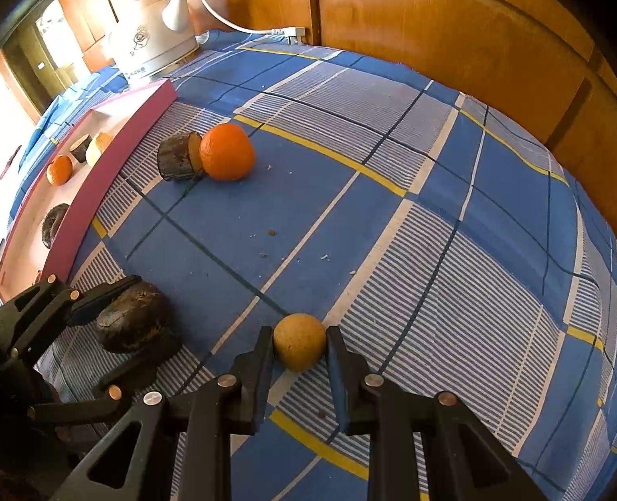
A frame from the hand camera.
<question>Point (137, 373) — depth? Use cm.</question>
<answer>9.2 centimetres</answer>
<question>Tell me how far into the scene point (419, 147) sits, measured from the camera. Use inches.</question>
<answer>7.0 inches</answer>
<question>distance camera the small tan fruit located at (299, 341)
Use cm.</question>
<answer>10.4 centimetres</answer>
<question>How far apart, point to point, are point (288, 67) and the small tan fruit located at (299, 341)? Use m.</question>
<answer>0.306 metres</answer>
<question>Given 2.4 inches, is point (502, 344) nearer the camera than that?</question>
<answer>no</answer>
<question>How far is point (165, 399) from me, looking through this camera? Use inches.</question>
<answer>2.4 inches</answer>
